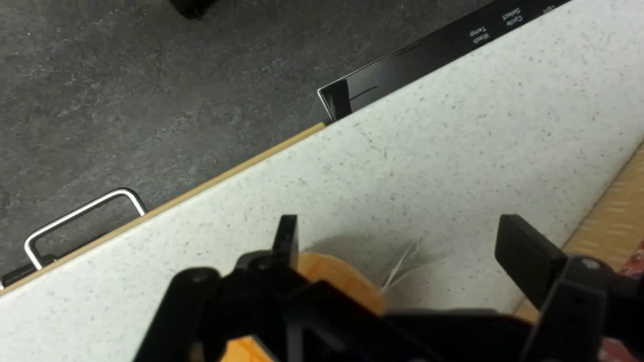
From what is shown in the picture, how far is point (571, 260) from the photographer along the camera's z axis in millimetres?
117

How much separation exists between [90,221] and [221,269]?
102.2cm

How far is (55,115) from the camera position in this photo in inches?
40.11

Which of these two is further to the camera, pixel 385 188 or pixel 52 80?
pixel 52 80

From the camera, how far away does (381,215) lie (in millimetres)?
235

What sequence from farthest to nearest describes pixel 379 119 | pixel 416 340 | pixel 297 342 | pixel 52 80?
pixel 52 80, pixel 379 119, pixel 297 342, pixel 416 340

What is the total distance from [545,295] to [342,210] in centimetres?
12.6

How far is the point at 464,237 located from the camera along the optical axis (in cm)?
24.2

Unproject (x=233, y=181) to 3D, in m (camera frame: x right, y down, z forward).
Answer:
(-0.054, 0.000, 0.224)

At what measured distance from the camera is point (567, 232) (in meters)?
0.248

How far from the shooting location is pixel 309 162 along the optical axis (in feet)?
0.745

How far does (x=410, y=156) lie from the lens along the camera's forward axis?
0.233 meters

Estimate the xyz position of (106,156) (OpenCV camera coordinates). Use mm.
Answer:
(-610, -72, 1039)

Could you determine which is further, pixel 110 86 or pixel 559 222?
pixel 110 86

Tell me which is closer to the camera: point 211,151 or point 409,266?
point 409,266

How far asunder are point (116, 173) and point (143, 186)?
8.2 centimetres

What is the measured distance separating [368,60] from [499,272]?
907 millimetres

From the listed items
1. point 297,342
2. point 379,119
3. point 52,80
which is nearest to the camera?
point 297,342

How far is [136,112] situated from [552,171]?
1054mm

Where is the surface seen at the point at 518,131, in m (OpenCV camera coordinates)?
(0.125, -0.032, 0.237)

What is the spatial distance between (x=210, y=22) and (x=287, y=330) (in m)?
1.079

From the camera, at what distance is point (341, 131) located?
0.227m

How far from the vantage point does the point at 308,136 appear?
229 millimetres
